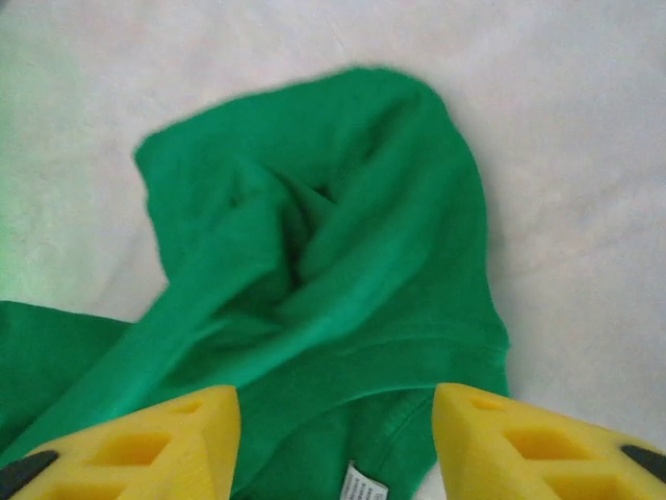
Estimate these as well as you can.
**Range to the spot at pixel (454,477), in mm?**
Approx. 79 millimetres

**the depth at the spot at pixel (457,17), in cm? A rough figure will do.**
Approx. 16 centimetres

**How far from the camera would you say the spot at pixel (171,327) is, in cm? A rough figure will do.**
Approx. 16 centimetres

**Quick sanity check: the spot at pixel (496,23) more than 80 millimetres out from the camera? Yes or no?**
Yes

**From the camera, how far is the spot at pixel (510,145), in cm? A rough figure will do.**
Approx. 15 centimetres

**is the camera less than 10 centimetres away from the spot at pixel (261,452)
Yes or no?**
No

